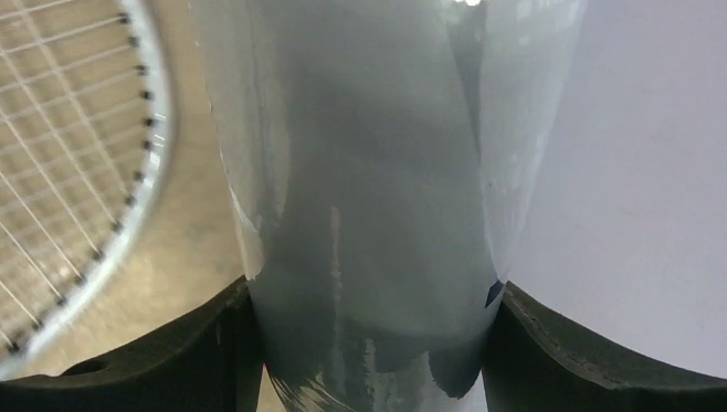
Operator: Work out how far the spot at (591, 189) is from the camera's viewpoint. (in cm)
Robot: 32.3
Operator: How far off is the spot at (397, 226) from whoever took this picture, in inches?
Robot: 3.4
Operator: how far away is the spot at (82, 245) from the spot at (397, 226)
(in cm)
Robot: 13.3
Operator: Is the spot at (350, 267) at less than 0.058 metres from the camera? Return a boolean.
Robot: false
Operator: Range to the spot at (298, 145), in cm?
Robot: 8.2
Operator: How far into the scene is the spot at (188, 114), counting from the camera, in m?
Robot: 0.181
